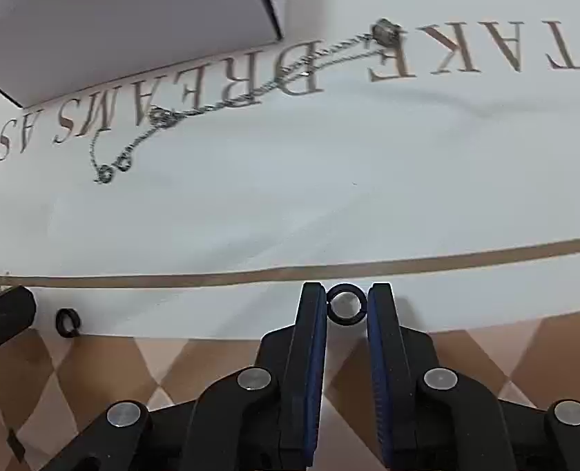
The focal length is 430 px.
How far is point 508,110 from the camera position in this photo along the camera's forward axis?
13.9 cm

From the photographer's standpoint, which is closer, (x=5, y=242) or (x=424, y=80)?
(x=424, y=80)

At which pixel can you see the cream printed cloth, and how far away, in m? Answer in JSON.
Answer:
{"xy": [418, 160], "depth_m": 0.144}

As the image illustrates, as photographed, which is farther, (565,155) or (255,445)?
(565,155)

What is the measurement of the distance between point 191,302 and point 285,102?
8.6 cm

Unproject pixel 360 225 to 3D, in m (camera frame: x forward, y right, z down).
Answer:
(0.144, 0.024, -0.003)

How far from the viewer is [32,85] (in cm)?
19.9

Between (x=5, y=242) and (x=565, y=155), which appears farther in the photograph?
(x=5, y=242)

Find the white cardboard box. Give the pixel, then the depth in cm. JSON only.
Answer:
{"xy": [128, 29], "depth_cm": 16.5}

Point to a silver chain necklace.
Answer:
(239,94)

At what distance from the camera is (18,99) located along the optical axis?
0.211 meters

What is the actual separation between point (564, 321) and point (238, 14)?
6.68 inches

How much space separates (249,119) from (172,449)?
131 millimetres

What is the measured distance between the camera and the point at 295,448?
6.6 cm

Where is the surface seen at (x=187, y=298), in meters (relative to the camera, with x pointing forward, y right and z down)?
(0.154, -0.038, 0.023)

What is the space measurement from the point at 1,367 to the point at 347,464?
17.2 centimetres

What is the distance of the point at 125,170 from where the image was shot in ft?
0.588

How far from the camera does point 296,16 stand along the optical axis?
0.585 feet

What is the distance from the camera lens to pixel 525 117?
0.447ft

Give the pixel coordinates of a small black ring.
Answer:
(347, 305)

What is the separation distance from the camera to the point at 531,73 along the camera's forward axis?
0.459 feet
